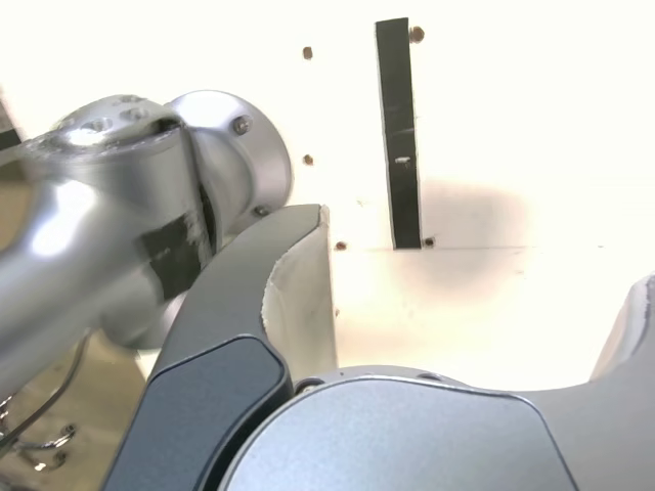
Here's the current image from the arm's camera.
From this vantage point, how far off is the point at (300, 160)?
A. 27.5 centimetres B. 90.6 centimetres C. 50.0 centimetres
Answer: A
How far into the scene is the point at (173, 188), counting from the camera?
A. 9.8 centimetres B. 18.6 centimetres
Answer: B
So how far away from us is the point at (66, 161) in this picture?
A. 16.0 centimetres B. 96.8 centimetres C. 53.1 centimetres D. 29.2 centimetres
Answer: A
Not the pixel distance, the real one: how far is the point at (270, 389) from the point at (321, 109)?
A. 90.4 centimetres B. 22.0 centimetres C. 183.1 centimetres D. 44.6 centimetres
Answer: B
